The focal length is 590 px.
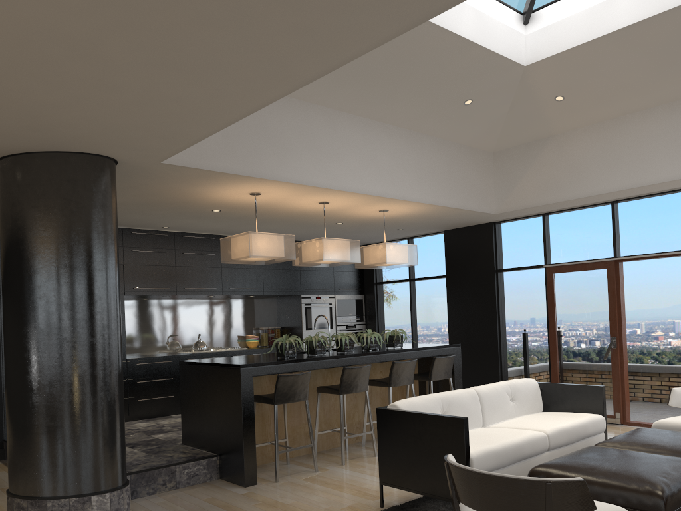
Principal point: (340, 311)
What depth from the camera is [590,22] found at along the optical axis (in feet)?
17.9

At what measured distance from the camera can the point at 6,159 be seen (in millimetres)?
4360

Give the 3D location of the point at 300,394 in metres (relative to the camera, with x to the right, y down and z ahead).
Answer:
(-0.37, 0.76, 5.45)

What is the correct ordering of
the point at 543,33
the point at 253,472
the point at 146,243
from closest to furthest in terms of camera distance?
the point at 253,472
the point at 543,33
the point at 146,243

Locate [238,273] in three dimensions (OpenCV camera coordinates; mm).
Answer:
(-1517, -574, 8725)

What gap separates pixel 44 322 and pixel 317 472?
8.88ft

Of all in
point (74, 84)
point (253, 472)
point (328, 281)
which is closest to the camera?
point (74, 84)

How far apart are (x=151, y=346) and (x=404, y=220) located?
4042mm

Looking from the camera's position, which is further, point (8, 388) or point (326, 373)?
point (326, 373)

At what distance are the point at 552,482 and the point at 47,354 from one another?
139 inches

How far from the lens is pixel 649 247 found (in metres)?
6.92

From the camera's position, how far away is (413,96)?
607 centimetres

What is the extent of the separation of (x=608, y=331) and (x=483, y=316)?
1.81 m

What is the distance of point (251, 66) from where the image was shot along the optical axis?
301 centimetres

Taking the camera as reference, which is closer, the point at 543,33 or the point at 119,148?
the point at 119,148

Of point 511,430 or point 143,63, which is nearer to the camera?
point 143,63

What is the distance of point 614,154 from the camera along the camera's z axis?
21.6 feet

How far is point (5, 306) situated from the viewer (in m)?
4.39

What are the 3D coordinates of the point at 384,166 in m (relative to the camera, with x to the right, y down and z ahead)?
(0.48, -1.58, 6.41)

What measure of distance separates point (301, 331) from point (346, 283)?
4.16ft

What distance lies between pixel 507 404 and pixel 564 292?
10.1 ft

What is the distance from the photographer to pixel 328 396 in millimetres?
6502

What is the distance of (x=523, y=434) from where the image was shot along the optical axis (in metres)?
4.34
